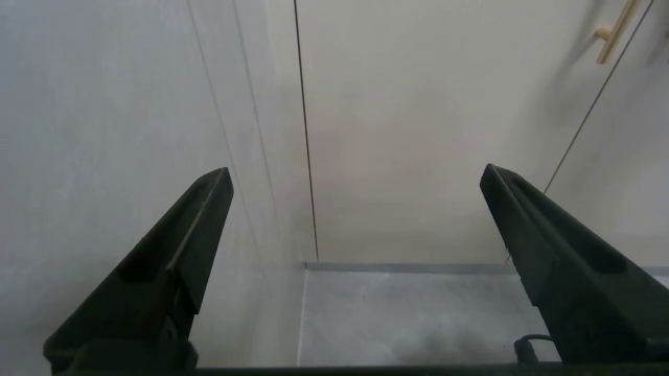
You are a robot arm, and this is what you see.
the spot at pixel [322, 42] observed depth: 17.7 in
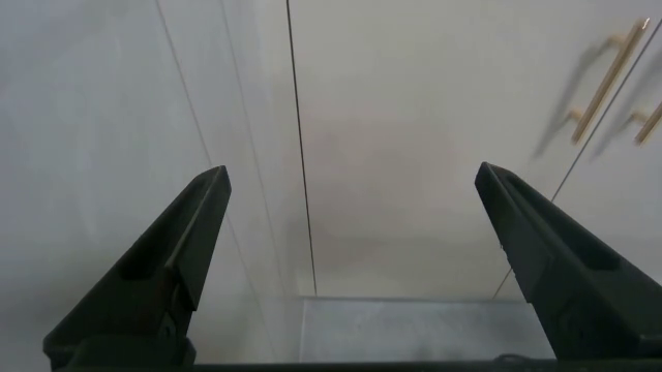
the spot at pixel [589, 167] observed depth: 20.5 in
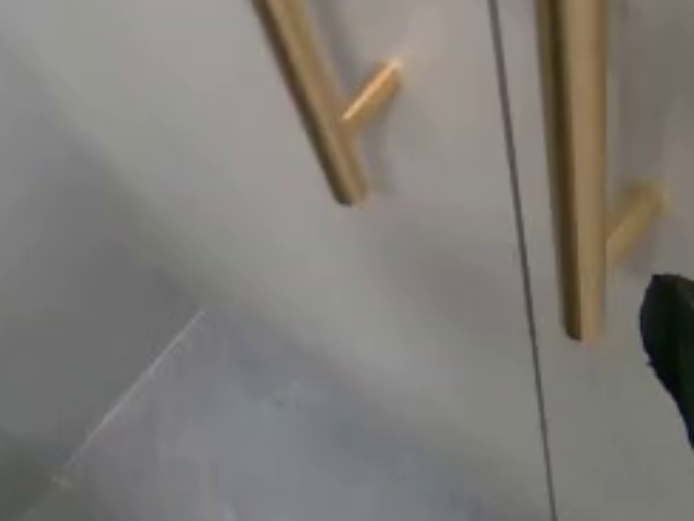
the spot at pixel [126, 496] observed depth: 35.0 in
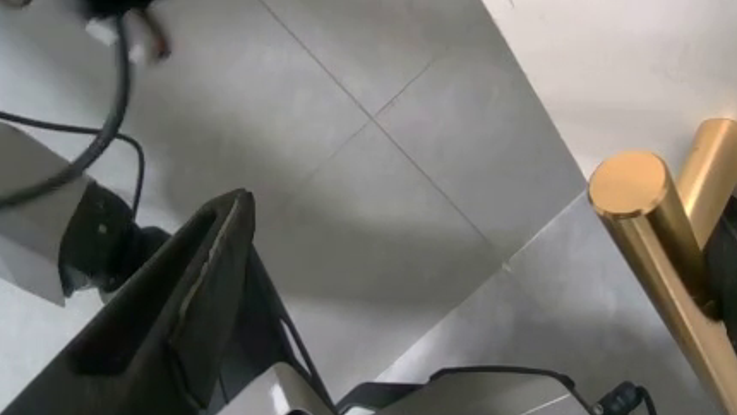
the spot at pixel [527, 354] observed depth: 33.4 in
